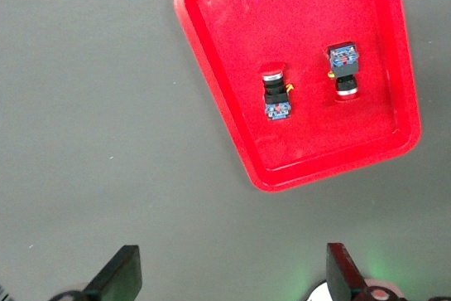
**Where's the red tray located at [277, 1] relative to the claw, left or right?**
right

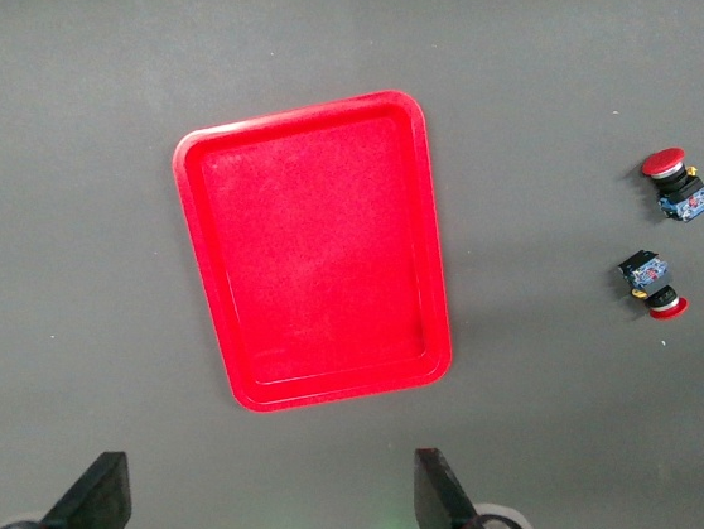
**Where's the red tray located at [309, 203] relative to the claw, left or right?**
right

